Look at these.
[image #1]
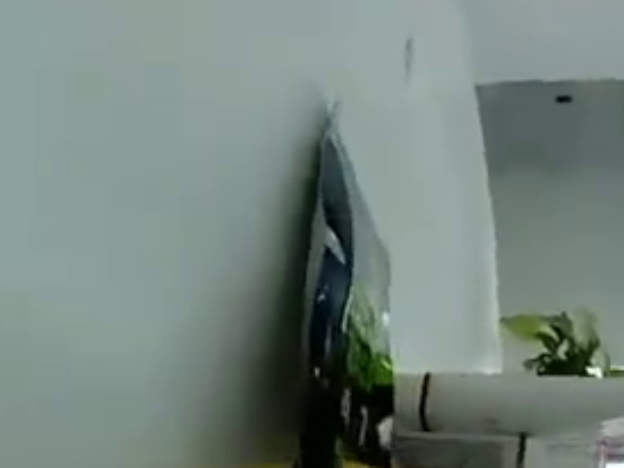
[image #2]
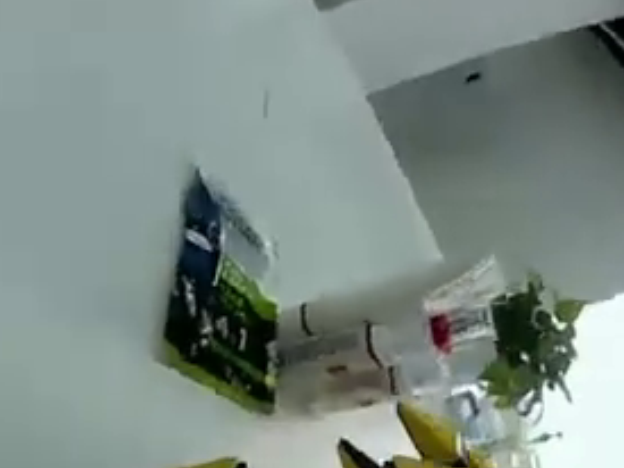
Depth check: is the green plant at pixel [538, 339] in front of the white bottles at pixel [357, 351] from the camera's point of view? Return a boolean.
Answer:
False
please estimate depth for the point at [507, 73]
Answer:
335.1 cm.
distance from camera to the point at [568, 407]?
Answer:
212.6 cm.
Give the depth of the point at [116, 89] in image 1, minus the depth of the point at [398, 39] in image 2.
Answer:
-255.9 cm.
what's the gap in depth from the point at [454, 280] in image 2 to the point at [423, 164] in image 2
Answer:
295.2 cm.
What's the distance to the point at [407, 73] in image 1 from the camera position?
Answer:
35.6 cm.
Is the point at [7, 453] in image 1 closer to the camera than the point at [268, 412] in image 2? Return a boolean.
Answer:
True
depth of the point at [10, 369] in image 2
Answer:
16.1 cm.
